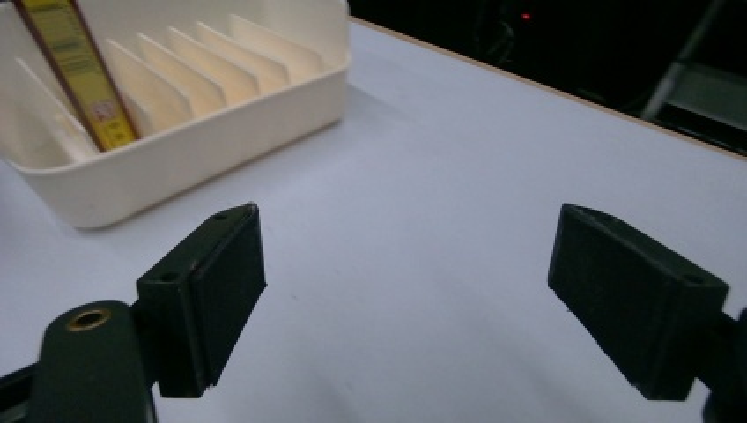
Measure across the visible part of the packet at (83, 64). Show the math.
Real span: about 2.2 cm
Endpoints: (59, 79), (98, 56)
Span in the image = sqrt((98 - 59)^2 + (79 - 56)^2) = 45 px
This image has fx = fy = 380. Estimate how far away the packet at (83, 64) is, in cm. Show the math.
Depth = focal length * real span / span in the image = 380 * 2.2 / 45 = 18.6 cm
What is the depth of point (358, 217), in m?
0.244
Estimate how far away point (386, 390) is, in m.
0.166
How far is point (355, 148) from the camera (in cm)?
30.0
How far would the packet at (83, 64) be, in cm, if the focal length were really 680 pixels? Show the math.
Depth = focal length * real span / span in the image = 680 * 2.2 / 45 = 33.2 cm
